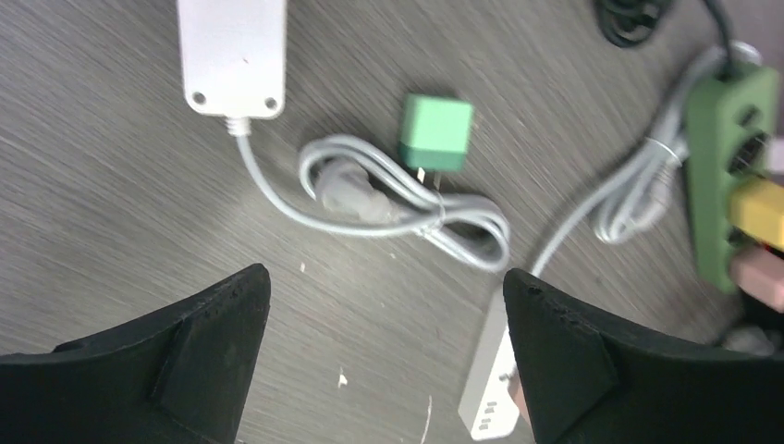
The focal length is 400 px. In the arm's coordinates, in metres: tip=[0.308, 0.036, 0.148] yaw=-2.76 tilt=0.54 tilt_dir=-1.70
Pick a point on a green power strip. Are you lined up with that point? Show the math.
Green power strip: at (726, 157)
Where the gripper would land: (345, 200)
Gap right in the picture ≈ 0.300 m
Gap up in the picture ≈ 0.001 m
Picture right, in the arm's axes = (cos(yaw), sin(yaw)) = (cos(-2.76), sin(-2.76)) = (-0.928, -0.372)
Picture up, in the arm's axes = (-sin(yaw), cos(yaw)) = (0.372, -0.928)
Move = gap right * picture right + gap up * picture up = 0.300 * (-0.928, -0.372) + 0.001 * (0.372, -0.928) = (-0.278, -0.113) m
New position = tip + move = (0.308, 0.036) + (-0.278, -0.113) = (0.030, -0.077) m
Length of the move = sqrt((-0.278)^2 + (-0.113)^2) = 0.300 m
Lined up (within 0.02 m)? 0.300 >= 0.02, so no
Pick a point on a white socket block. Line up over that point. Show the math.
White socket block: at (232, 55)
Where the gripper would land: (345, 200)
Gap right in the picture ≈ -0.050 m
Gap up in the picture ≈ 0.075 m
Picture right, in the arm's axes = (cos(yaw), sin(yaw)) = (cos(-2.76), sin(-2.76)) = (-0.928, -0.372)
Picture up, in the arm's axes = (-sin(yaw), cos(yaw)) = (0.372, -0.928)
Move = gap right * picture right + gap up * picture up = -0.050 * (-0.928, -0.372) + 0.075 * (0.372, -0.928) = (0.074, -0.051) m
New position = tip + move = (0.308, 0.036) + (0.074, -0.051) = (0.382, -0.015) m
Length of the move = sqrt(0.074^2 + (-0.051)^2) = 0.090 m
Lined up to begin with (within 0.02 m)? 0.090 >= 0.02, so no
